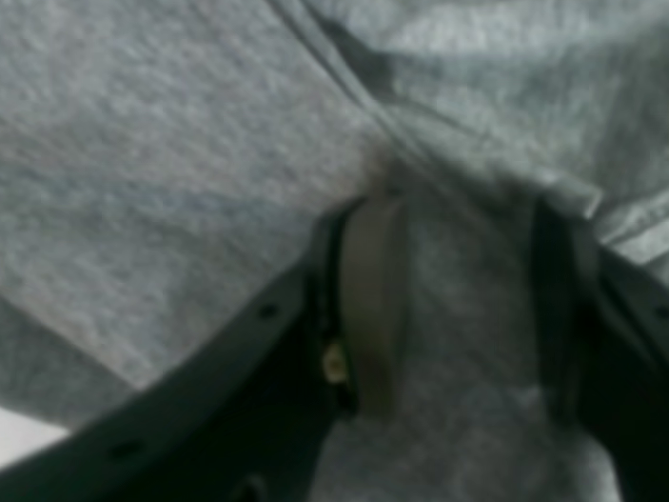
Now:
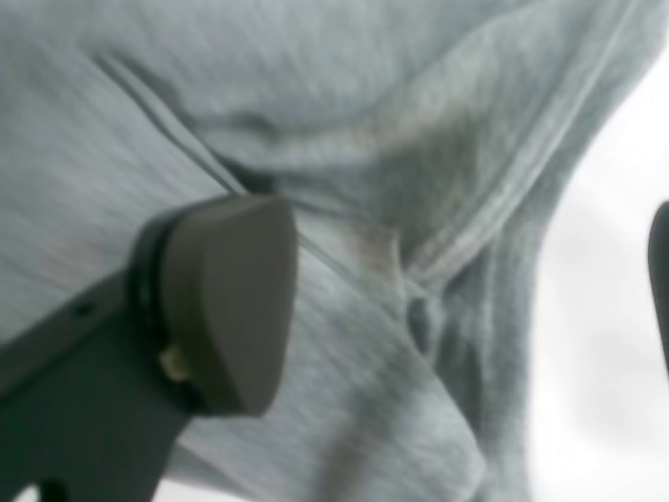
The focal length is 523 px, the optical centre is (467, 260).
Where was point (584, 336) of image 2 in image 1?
out of view
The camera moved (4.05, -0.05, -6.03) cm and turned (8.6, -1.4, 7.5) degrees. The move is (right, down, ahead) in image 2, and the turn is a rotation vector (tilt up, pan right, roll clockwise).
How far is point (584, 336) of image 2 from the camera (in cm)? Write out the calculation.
Same point in image 1: out of view, so can't triangulate
Depth by eye ≈ 18.0 cm
